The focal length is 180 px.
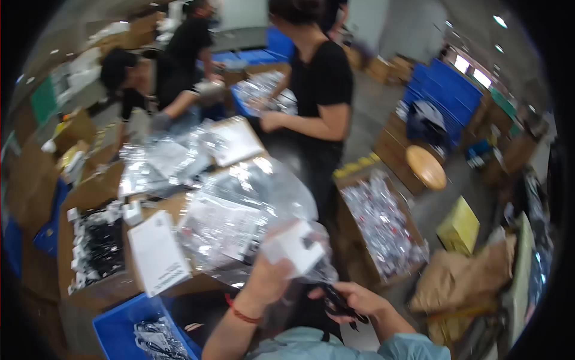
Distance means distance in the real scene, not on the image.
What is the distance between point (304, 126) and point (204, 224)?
16.36 inches

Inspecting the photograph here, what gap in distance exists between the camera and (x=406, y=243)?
0.67m

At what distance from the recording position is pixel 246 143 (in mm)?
625

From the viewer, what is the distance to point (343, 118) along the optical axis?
1.763ft

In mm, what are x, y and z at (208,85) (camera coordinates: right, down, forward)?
(-508, -690, 1109)

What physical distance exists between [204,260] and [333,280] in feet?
1.00

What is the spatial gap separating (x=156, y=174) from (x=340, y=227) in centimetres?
76.2

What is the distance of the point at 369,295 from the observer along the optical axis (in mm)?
231

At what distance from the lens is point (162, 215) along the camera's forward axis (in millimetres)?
429

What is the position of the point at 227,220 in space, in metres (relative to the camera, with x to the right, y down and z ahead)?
(-0.132, 0.095, 0.444)

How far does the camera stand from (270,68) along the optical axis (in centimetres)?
132.6

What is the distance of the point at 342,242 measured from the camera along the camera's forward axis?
0.76 metres

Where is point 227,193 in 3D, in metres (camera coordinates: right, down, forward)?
(-0.151, 0.032, 0.507)

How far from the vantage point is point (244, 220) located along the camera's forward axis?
445mm

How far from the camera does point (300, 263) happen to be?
0.20 meters
